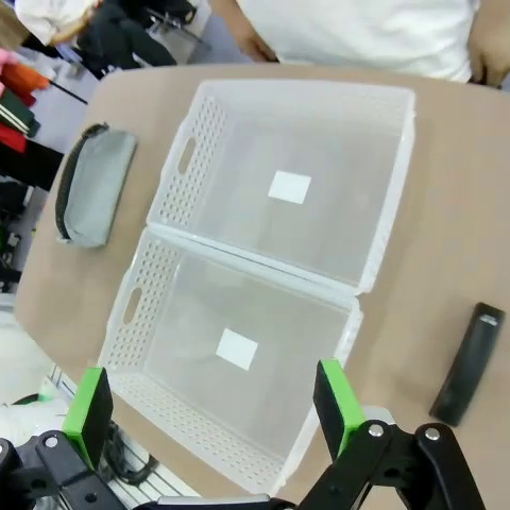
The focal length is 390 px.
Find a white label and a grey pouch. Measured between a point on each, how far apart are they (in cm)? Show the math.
White label: pixel (235, 347), depth: about 45.9 cm
Grey pouch: pixel (96, 167), depth: about 64.0 cm
Gap across the image: about 35.1 cm
Depth gap = 64.0 - 45.9 = 18.1 cm
Straight-line distance = sqrt(gap across the image^2 + depth gap^2) = sqrt(35.1^2 + 18.1^2) = 39.5 cm
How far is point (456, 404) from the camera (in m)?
0.27
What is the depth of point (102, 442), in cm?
11.9
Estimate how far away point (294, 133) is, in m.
0.47
